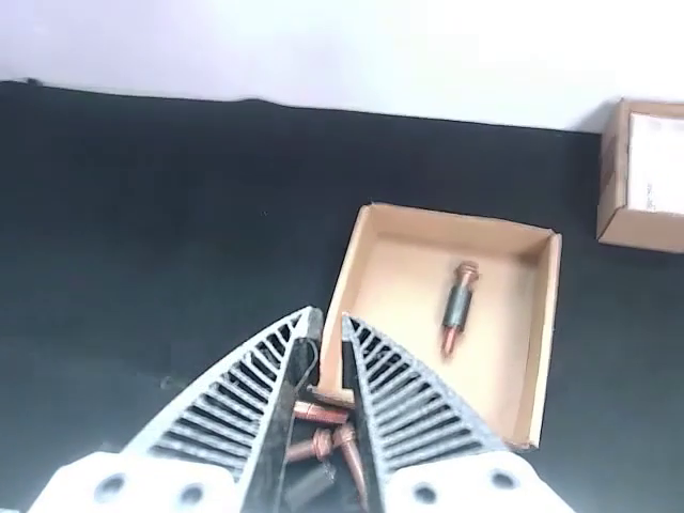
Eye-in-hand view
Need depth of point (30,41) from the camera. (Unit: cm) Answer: 53.7
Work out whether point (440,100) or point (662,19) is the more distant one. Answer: point (440,100)
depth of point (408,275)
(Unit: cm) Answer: 40.1
